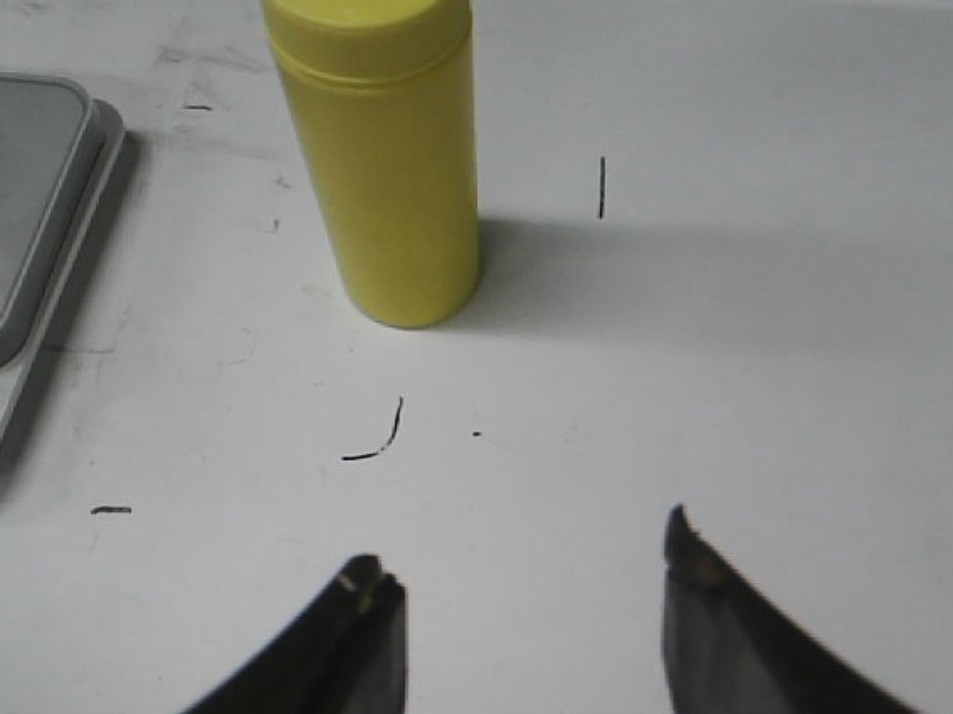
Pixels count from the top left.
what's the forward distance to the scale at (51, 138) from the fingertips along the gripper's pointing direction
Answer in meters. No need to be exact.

0.28 m

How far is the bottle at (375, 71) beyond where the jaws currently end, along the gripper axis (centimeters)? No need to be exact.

16 cm

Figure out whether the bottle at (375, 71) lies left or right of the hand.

left

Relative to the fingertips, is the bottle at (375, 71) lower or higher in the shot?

higher

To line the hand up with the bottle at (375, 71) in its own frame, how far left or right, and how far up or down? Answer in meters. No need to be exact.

left 0.04 m, up 0.07 m

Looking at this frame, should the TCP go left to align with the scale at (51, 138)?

yes

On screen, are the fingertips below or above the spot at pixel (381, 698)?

above

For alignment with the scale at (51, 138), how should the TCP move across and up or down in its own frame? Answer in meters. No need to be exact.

left 0.21 m, up 0.04 m

